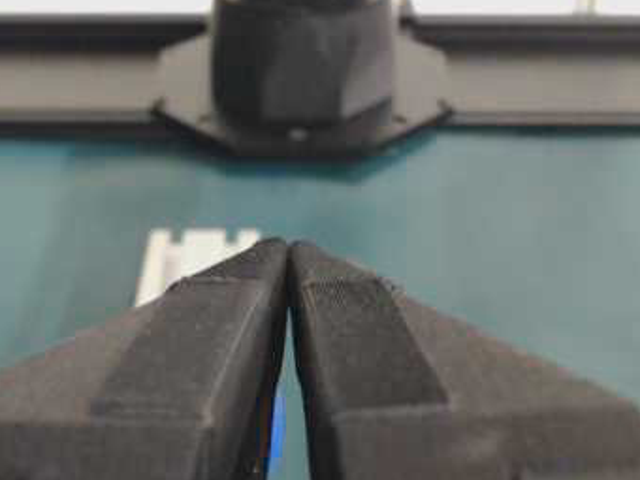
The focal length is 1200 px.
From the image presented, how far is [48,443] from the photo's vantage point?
9.3cm

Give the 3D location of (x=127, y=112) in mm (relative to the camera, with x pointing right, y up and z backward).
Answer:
(-138, 92, -856)

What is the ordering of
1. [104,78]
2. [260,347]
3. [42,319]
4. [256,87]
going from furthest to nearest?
[104,78]
[256,87]
[42,319]
[260,347]

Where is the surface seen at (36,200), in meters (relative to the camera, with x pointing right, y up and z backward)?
(-0.183, 0.026, -0.776)

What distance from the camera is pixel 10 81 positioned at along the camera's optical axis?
918mm

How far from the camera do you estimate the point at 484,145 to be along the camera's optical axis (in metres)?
0.841

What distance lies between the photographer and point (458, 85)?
0.918 meters

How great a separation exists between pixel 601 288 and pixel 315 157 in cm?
22.1

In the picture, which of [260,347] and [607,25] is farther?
[607,25]

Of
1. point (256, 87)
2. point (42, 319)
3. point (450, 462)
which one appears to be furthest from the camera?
point (256, 87)

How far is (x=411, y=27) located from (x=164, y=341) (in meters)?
0.901

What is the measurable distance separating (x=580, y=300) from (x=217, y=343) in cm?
58.9

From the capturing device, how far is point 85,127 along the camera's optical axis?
0.849 m

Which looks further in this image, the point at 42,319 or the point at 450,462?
the point at 42,319

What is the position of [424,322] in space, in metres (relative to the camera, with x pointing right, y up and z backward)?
(0.011, -0.008, -0.121)

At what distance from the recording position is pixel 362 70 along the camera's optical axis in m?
0.814

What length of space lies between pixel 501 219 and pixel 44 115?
33.4cm

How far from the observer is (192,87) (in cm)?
87.5

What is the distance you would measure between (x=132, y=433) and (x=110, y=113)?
776 mm

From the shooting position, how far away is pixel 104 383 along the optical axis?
107 mm

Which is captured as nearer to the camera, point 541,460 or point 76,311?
point 541,460

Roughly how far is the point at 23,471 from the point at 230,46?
2.410 feet

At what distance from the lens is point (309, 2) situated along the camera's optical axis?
30.68 inches
